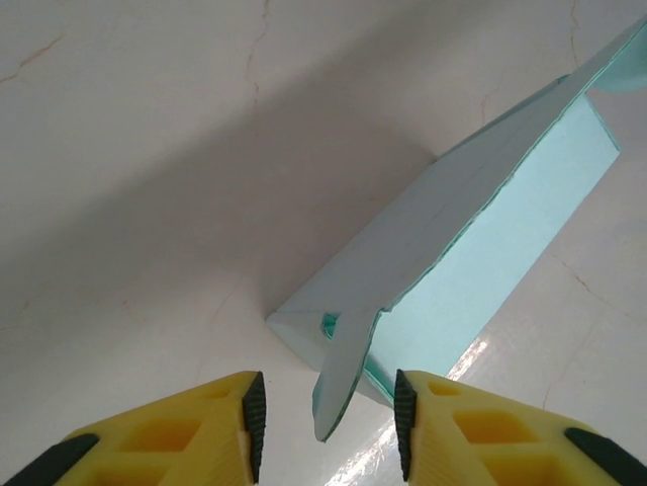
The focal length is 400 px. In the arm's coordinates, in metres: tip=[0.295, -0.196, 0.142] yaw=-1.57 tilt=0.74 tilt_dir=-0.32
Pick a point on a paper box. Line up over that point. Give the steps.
Paper box: at (463, 250)
Spot straight below the gripper: (264, 364)
Gap right in the image ≈ 0.056 m
Gap up in the image ≈ 0.042 m
Image right, in the arm's axes = (cos(yaw), sin(yaw)) = (cos(-1.57), sin(-1.57)) = (0.001, -1.000)
Image up, in the arm's axes = (-sin(yaw), cos(yaw)) = (1.000, 0.001)
Move = gap right * image right + gap up * image up = 0.056 * (0.001, -1.000) + 0.042 * (1.000, 0.001) = (0.042, -0.056) m
New position = tip + move = (0.295, -0.196) + (0.042, -0.056) = (0.337, -0.252) m
Length of the move = sqrt(0.042^2 + (-0.056)^2) = 0.070 m
Lined up before moving (within 0.02 m)? 0.070 >= 0.02, so no
